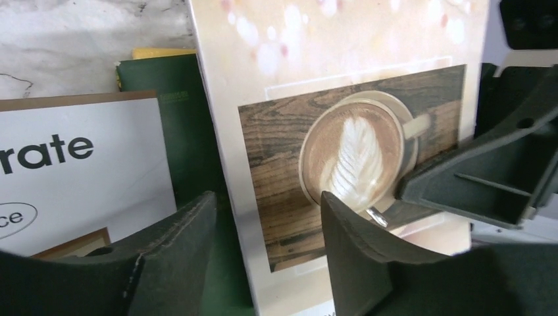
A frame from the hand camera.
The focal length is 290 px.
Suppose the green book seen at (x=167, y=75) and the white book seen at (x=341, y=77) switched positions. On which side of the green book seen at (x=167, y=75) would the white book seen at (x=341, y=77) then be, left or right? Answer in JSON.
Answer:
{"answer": "left"}
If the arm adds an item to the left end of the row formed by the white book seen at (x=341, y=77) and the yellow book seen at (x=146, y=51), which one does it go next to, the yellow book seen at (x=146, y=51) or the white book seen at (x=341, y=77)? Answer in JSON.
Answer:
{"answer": "the yellow book"}
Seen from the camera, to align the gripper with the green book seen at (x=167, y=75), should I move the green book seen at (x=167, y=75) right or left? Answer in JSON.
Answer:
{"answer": "right"}
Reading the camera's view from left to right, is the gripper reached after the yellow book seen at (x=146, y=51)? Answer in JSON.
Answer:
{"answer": "yes"}
